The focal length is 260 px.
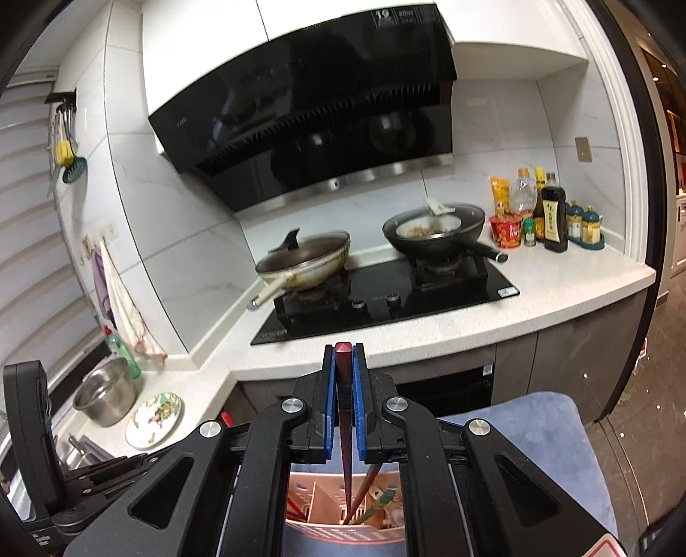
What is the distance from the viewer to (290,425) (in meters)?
0.07

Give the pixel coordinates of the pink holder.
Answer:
(343, 534)

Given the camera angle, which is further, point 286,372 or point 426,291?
point 426,291

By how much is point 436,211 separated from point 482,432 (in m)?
0.67

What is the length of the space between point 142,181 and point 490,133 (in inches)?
47.99

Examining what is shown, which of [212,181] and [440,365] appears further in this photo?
[212,181]

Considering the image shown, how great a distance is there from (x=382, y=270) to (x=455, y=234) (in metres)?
0.38

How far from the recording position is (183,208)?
0.74 meters

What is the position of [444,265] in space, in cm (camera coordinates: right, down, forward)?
(29.7, -6.7, 75.4)

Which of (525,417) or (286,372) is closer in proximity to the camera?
(525,417)

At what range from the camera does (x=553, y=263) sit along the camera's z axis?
2.087ft

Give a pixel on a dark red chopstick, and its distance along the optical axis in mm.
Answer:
[343,385], 112 mm

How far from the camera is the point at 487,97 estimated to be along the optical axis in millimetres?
731

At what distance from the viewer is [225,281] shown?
91.8cm

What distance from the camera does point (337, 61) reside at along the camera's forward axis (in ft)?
1.57

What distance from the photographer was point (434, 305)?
64.6cm

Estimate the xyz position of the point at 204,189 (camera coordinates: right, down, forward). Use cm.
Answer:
(-53.1, -37.3, 85.7)

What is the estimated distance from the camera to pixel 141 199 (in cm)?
55.5

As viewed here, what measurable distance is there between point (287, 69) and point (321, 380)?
28.38 inches
